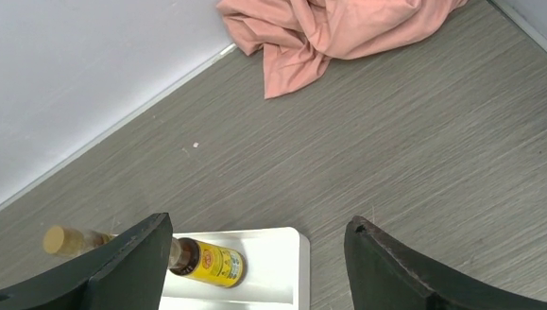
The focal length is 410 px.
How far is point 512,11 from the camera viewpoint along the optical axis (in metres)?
0.469

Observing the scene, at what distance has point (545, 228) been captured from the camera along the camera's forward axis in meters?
0.377

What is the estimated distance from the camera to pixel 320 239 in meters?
0.449

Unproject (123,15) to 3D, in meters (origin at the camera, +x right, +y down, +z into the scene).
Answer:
(-0.191, -0.177, 0.521)

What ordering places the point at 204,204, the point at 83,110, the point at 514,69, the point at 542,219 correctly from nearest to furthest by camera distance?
the point at 542,219, the point at 514,69, the point at 204,204, the point at 83,110

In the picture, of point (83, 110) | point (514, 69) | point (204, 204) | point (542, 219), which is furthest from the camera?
point (83, 110)

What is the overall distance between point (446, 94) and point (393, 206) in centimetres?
13.8

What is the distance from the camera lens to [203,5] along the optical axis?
0.555 metres

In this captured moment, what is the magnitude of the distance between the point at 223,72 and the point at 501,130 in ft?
1.183

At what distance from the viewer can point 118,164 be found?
60.2 cm

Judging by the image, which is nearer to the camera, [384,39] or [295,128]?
[384,39]

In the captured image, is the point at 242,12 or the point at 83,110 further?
the point at 83,110

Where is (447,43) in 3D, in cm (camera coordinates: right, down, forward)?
(20.0, -12.7, 48.0)

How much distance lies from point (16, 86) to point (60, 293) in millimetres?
563

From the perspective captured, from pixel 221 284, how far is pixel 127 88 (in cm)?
33.8

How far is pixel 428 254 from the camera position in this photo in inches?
15.92

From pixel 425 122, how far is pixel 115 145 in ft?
1.446

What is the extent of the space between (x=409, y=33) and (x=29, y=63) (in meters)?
0.468

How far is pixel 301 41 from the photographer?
1.778 ft

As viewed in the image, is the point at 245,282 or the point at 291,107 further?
the point at 291,107

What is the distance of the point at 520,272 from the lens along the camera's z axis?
370mm

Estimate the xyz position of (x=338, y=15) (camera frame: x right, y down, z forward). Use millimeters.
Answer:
(71, -153, 460)

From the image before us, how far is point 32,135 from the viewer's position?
606 millimetres
